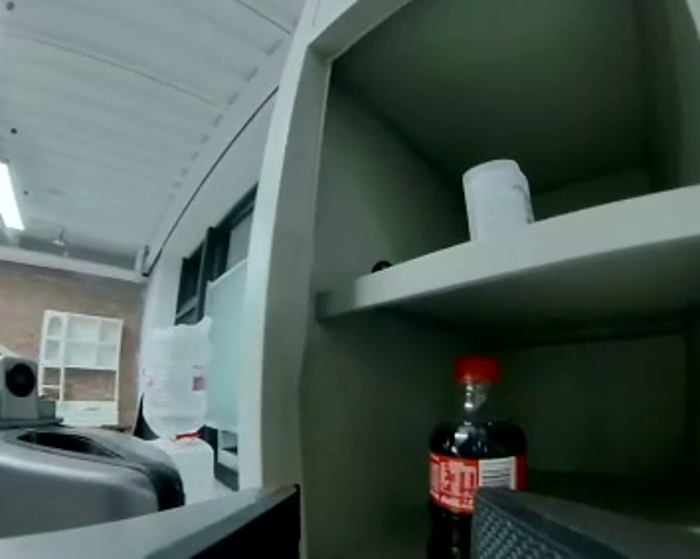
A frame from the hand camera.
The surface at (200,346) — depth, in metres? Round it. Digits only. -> 1.16
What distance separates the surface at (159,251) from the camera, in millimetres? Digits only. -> 3074
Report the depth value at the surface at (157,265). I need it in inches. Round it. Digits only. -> 126
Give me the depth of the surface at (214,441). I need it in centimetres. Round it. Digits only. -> 220
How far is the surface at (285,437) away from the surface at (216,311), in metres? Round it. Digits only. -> 2.44
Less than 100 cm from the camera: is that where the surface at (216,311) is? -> No.
